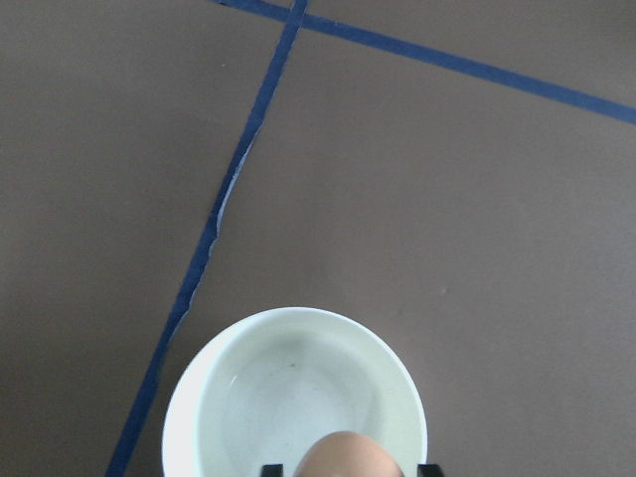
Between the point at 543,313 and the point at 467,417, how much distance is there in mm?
73

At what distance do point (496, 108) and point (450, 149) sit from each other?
1.53 inches

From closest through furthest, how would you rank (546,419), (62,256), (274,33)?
(546,419)
(62,256)
(274,33)

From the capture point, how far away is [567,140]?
10.96 inches

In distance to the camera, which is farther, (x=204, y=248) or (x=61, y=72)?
(x=61, y=72)

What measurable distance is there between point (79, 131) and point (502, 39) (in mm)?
272

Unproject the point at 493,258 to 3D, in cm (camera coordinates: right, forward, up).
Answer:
(10.1, 26.8, -1.0)

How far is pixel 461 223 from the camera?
27.2 cm

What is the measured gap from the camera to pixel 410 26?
0.965ft

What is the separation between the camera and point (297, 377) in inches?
10.14

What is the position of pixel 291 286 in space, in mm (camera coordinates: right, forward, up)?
(-16, 269, -26)

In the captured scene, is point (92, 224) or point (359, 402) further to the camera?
point (92, 224)

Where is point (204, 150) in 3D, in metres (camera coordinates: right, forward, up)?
(-0.070, 0.285, 0.056)

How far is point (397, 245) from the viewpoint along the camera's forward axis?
271mm

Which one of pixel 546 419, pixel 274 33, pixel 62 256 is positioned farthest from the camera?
pixel 274 33

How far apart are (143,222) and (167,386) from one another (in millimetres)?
97

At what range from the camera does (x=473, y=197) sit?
0.275 meters

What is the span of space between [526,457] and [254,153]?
0.758 feet

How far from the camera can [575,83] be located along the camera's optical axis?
284 mm

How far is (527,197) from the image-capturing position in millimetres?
274

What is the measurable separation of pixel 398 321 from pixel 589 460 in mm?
125

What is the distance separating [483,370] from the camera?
0.846ft
